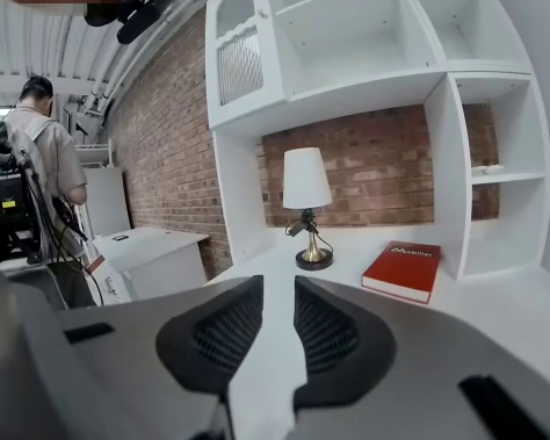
- nearer the camera, the spot at pixel 436,127 or the spot at pixel 391,143: spot at pixel 436,127
- depth to the spot at pixel 274,264 (inches): 25
- viewer distance to the spot at pixel 342,210 (inches): 29
- distance from the spot at pixel 200,274 to the spot at pixel 342,210 (inches): 40
